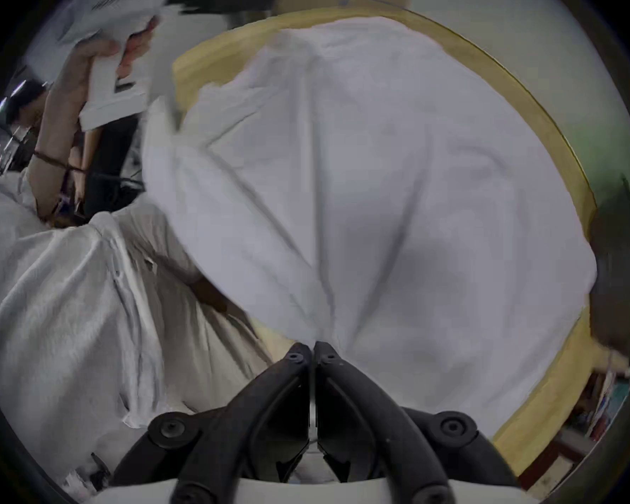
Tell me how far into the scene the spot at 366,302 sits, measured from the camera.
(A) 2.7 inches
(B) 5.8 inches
(B) 5.8 inches
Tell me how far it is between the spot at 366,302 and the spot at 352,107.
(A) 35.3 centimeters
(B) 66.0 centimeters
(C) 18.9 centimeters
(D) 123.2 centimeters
(C) 18.9 centimeters
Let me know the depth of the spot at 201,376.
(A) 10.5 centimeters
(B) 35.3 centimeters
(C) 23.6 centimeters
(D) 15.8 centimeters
(C) 23.6 centimeters
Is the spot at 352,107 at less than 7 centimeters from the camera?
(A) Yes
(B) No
(B) No
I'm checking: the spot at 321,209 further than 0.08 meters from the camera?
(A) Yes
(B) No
(A) Yes
